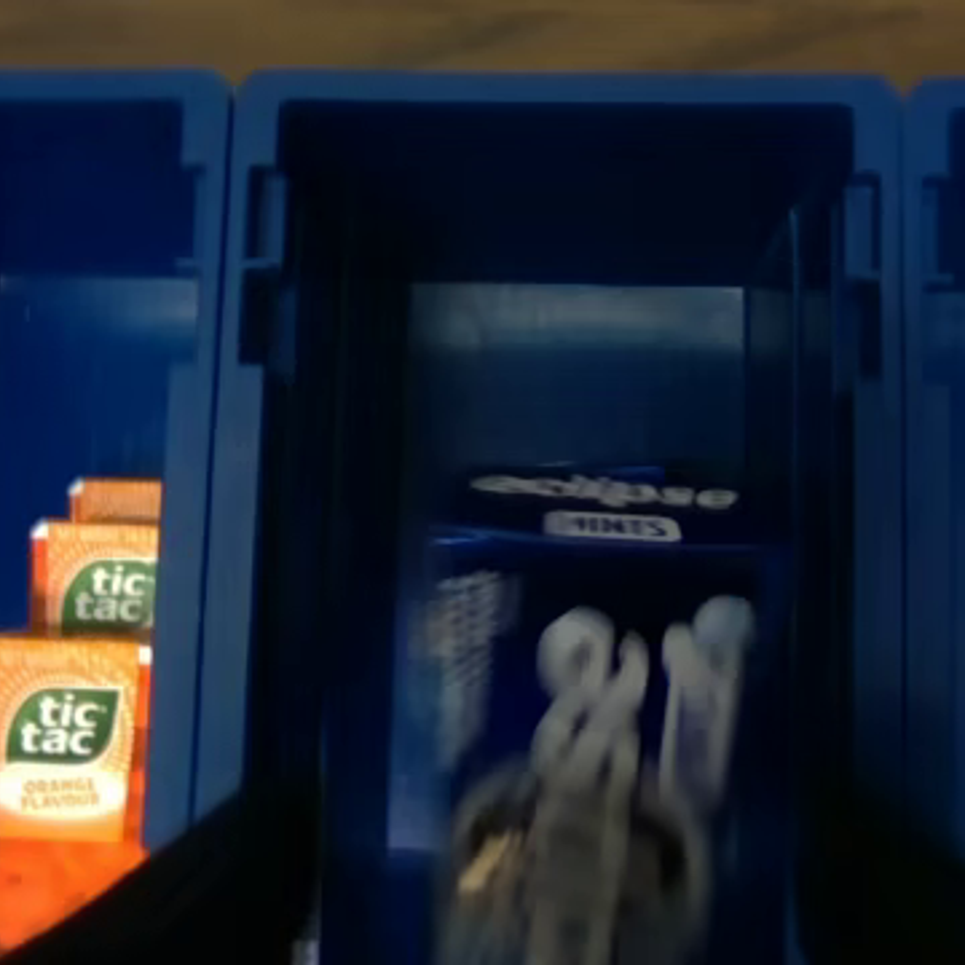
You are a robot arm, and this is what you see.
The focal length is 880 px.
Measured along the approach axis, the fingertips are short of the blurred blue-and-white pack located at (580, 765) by 4.4 cm.
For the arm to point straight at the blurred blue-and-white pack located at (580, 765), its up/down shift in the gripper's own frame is 4.6 cm down.
